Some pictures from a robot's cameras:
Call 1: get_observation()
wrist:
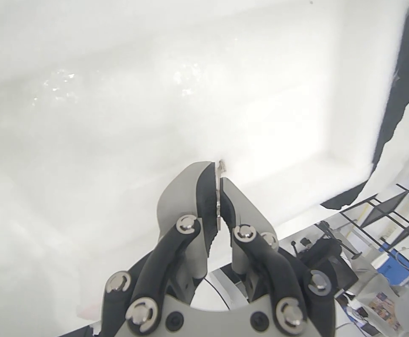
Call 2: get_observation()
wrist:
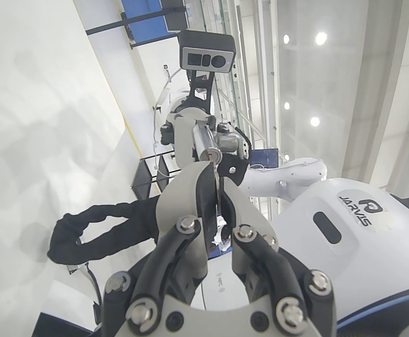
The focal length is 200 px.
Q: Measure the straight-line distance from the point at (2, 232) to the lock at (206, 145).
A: ~22.8 centimetres
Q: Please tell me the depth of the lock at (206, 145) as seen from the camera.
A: Roughly 15.9 centimetres.
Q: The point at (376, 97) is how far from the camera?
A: 392.0 centimetres or so.
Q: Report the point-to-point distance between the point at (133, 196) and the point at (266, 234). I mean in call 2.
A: Around 239.3 centimetres, point to point.
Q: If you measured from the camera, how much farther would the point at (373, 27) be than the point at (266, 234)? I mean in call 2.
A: The point at (373, 27) is farther by 333.6 centimetres.
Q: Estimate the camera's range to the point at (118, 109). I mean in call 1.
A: 11.5 centimetres, roughly.
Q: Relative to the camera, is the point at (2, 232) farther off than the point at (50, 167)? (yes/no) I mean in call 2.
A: No.
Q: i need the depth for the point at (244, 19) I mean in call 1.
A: Its depth is about 11.9 centimetres.
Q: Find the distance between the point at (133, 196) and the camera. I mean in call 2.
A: Roughly 231.3 centimetres from the viewpoint.
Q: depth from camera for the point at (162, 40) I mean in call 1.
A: The point at (162, 40) sits about 10.9 centimetres away.
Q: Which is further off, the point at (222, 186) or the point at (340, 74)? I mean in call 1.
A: Looks like the point at (340, 74).
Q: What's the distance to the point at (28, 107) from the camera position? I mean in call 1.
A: About 9.9 centimetres from the camera.
